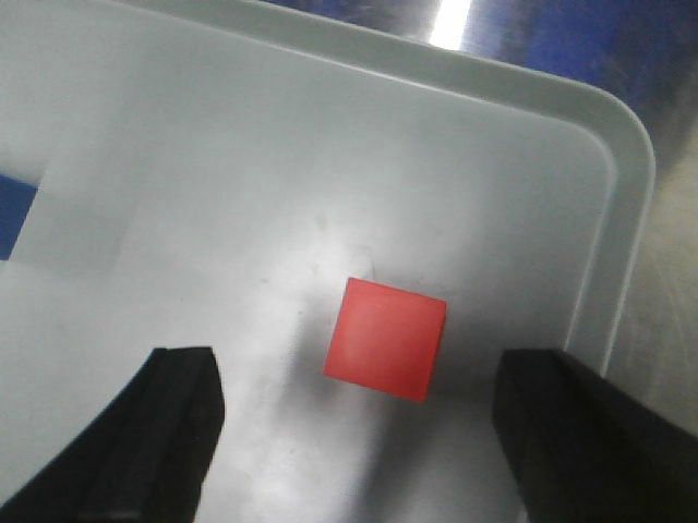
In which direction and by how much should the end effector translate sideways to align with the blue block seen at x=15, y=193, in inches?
left by 6 in
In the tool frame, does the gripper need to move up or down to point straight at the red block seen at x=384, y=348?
down
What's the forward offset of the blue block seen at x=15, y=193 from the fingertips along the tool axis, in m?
approximately 0.14 m
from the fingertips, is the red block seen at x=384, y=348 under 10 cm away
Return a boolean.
true
